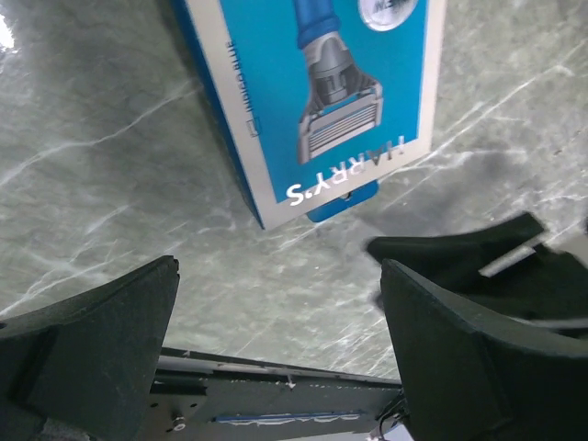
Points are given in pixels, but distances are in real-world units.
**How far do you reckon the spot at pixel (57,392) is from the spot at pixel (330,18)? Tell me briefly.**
Somewhere around 14.9 cm.

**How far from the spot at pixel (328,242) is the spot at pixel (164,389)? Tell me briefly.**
Around 18.9 cm, point to point.

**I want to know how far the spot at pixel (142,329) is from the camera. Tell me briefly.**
Its depth is about 11.4 cm.

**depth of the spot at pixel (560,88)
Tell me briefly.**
It's about 29.1 cm away.

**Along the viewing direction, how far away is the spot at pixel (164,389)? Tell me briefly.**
The depth is 30.6 cm.

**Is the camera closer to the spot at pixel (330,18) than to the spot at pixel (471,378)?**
No

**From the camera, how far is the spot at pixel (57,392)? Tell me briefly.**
It's 7.3 cm away.

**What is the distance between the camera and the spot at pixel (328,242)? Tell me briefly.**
The camera is 28.5 cm from the spot at pixel (328,242).

